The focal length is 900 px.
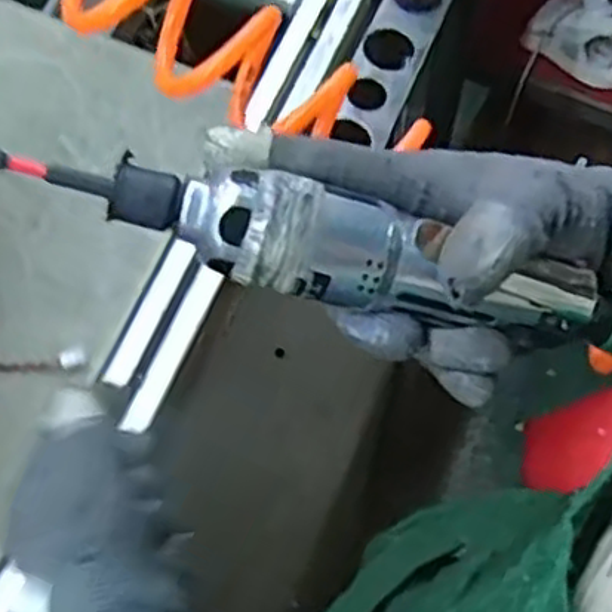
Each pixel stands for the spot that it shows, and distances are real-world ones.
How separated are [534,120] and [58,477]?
0.948m

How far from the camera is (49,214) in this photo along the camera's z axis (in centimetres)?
60.0

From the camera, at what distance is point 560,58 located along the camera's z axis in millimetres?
1091

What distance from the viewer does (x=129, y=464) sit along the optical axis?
15.23 inches

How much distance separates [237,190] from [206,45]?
0.464 metres

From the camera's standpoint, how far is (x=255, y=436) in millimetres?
1252

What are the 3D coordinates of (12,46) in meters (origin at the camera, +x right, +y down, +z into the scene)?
(-0.209, -0.184, 0.659)

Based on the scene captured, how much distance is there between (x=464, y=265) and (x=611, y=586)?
10.9 cm

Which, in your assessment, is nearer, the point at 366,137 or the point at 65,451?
the point at 65,451

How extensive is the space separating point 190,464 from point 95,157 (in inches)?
26.45

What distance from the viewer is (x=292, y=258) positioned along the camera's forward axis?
12.35 inches

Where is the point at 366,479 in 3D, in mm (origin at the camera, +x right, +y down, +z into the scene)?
(88, 251, 1278)

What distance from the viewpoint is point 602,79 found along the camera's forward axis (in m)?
1.081

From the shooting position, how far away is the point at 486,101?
3.845ft

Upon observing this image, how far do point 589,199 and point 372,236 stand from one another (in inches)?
3.11

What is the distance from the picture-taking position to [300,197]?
12.39 inches

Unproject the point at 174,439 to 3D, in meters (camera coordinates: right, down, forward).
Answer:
(-0.179, 0.183, 1.220)

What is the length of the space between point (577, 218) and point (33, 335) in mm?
372

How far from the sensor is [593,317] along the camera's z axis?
0.341 meters
